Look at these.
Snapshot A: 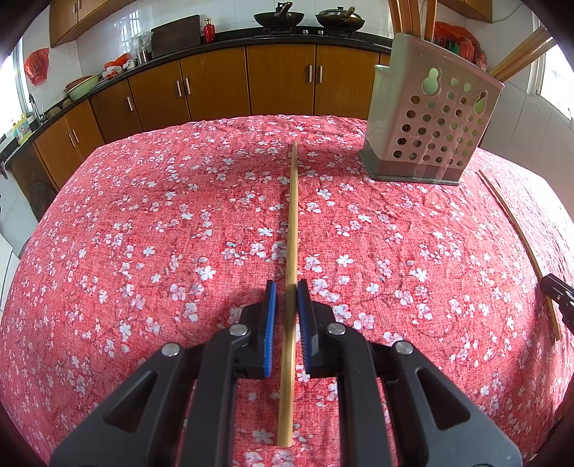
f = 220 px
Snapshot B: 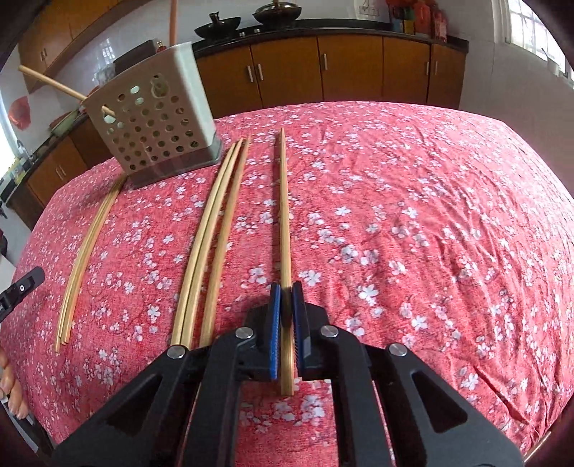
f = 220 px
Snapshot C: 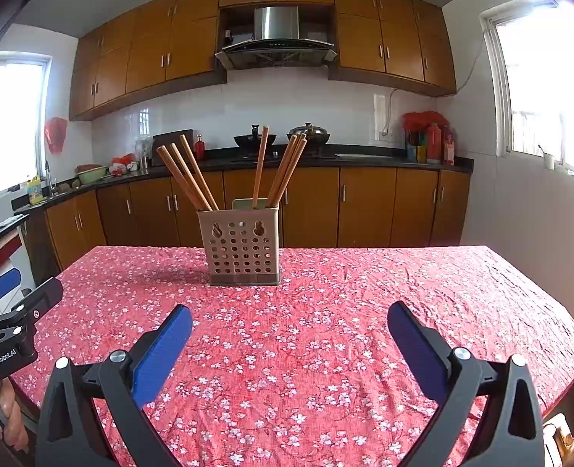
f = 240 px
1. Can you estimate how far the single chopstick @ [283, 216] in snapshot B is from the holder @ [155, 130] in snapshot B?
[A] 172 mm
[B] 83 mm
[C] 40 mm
[A] 172 mm
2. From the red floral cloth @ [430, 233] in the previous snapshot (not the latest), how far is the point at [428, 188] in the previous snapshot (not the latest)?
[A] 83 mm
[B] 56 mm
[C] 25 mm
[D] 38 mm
[B] 56 mm
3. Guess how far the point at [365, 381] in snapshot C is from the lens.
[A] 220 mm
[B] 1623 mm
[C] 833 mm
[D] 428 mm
[A] 220 mm
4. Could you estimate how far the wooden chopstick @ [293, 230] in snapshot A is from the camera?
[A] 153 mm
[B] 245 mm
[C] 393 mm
[A] 153 mm
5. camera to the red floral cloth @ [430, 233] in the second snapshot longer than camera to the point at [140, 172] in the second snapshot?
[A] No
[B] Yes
[A] No
